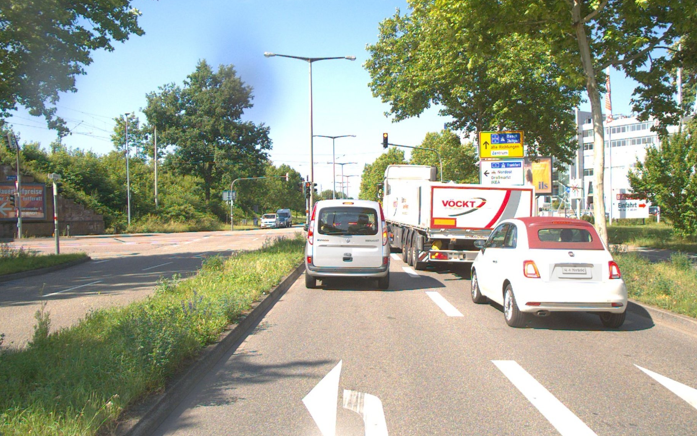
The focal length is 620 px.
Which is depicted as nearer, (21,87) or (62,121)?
(21,87)

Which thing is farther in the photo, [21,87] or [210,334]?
[21,87]

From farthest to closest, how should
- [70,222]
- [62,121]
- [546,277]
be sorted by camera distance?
[70,222] → [62,121] → [546,277]

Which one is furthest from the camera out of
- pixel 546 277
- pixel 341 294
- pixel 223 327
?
pixel 341 294

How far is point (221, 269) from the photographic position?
547 inches

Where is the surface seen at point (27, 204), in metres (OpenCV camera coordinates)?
(-25.91, -1.05, 50.40)

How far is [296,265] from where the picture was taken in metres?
16.1

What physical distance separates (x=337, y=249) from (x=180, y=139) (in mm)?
70896

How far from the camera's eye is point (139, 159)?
67.9m

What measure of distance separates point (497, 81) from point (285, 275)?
1558 cm

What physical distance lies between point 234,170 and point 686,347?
75.5 m

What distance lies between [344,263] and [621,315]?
5.40m

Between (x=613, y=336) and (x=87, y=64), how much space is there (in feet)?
55.3

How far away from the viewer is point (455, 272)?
16.4 metres

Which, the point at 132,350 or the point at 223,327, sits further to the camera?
the point at 223,327

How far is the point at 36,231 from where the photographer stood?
50953 millimetres

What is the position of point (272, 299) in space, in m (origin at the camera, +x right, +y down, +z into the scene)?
(-1.30, 1.32, 10.54)

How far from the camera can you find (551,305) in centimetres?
822

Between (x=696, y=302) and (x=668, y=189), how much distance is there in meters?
19.5

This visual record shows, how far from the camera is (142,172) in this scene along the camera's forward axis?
241 feet

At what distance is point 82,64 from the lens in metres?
18.8

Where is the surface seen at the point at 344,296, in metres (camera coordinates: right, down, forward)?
(-0.07, 1.40, 11.47)

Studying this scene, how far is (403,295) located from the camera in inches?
460
